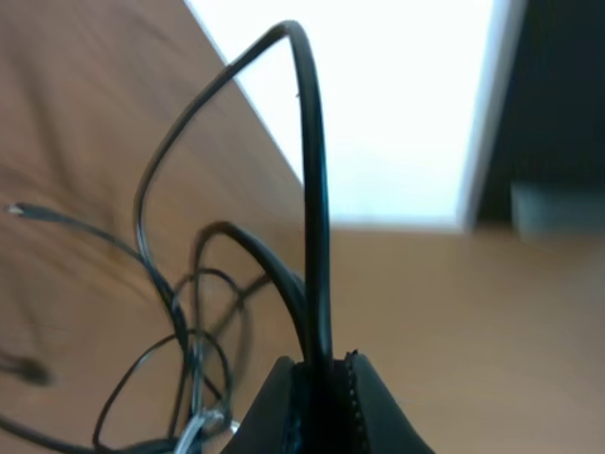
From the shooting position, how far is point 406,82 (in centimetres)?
56.8

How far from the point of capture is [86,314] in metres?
0.37

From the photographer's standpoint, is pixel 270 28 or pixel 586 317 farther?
pixel 586 317

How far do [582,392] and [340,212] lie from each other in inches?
25.84

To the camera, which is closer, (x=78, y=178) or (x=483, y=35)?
(x=78, y=178)

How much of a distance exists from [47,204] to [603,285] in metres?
1.06

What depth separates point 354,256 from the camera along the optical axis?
3.582ft

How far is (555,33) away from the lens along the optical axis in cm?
47.8

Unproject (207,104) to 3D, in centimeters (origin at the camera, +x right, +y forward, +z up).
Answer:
(-12.3, 53.5, 15.9)

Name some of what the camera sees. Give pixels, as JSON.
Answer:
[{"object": "black cable", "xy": [315, 189]}]

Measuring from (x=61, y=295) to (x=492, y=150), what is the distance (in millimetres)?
667

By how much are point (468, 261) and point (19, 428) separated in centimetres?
93.1

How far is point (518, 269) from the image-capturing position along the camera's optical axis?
95.9 cm

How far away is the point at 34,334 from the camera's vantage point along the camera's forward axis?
0.33m

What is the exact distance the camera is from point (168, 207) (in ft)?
1.56

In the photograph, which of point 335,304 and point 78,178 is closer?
point 78,178

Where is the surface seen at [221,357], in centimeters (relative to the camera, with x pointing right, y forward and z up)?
(-11.9, 60.8, -19.2)

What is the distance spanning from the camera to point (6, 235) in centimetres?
30.2
